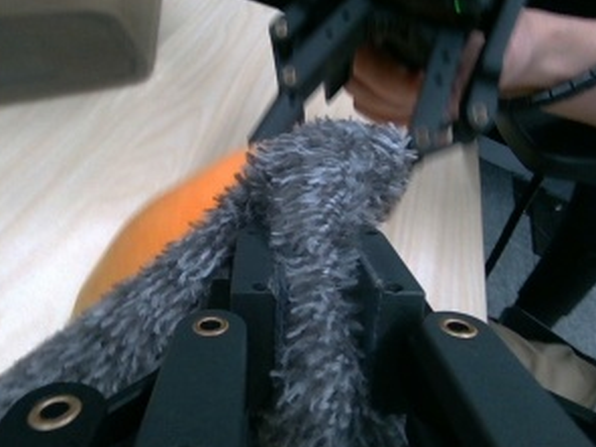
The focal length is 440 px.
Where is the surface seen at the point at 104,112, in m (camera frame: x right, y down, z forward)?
(-0.144, -0.083, 0.317)

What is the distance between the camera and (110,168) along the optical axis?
0.932 ft

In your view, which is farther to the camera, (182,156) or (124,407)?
(182,156)

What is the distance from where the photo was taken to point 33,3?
25.4 cm

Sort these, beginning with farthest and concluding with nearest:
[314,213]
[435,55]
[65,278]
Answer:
1. [65,278]
2. [435,55]
3. [314,213]

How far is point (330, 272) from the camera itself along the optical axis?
0.280ft

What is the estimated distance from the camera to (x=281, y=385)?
75mm

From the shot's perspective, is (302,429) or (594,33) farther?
(594,33)

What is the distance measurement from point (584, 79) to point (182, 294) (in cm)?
28.6

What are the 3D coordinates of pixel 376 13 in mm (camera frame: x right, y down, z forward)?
(32, -87, 184)

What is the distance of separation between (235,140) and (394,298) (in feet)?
0.898

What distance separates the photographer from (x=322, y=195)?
96 mm

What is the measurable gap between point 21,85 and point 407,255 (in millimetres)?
291

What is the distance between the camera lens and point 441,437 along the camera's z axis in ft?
0.214

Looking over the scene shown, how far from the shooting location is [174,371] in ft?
0.195

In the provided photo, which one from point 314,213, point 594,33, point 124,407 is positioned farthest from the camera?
point 594,33

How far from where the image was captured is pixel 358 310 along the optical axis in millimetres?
84

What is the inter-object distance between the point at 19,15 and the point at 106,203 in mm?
125

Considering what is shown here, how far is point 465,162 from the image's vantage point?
1.264 ft

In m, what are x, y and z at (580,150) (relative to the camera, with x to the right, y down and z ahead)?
(0.211, -0.054, 0.341)

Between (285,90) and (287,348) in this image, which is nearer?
(287,348)

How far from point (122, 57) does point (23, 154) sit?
0.103 meters

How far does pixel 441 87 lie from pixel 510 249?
1.298 meters
